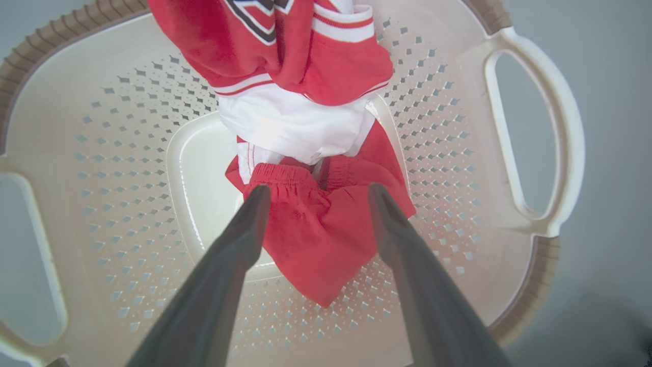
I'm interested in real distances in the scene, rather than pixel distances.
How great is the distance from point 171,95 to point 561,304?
1.624 ft

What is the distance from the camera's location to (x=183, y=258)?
0.787ft

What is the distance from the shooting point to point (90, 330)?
0.476 ft

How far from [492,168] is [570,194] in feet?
0.165

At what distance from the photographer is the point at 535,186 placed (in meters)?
0.282

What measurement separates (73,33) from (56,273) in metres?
0.135

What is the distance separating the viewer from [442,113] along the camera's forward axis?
0.212 meters

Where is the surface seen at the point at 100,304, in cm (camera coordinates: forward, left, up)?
(15.6, 14.5, -8.4)

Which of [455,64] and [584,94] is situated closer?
[455,64]

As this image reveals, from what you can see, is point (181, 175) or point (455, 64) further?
point (181, 175)

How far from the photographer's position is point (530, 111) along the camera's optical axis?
0.284m

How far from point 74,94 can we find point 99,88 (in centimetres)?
1.4

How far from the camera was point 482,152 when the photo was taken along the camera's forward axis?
18.2cm

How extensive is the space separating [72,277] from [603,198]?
0.527 meters

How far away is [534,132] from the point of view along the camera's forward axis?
0.287 meters

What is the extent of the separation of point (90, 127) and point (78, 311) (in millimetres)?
118

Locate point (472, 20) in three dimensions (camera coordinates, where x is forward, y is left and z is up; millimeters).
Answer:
(149, -92, 96)

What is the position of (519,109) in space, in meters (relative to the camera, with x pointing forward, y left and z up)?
(0.284, -0.228, 0.077)

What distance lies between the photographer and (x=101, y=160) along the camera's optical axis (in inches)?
6.91

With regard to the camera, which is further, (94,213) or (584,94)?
(584,94)

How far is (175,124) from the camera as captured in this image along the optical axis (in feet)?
0.773
